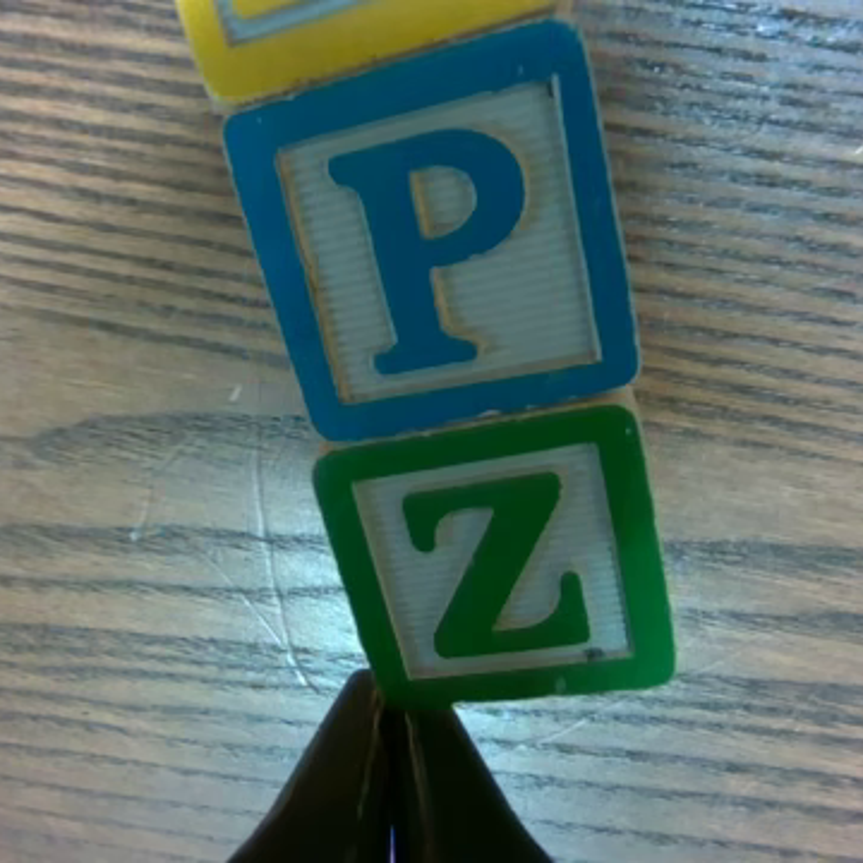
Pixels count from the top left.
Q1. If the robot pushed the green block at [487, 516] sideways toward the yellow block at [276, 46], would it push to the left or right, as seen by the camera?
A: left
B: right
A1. A

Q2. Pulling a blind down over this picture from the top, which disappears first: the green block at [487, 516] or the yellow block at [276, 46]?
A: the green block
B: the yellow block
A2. B

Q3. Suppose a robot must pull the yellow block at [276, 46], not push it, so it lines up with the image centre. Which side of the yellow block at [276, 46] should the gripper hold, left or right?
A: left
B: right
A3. B

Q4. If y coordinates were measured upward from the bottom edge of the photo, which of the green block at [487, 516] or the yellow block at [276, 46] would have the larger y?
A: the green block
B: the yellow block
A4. B

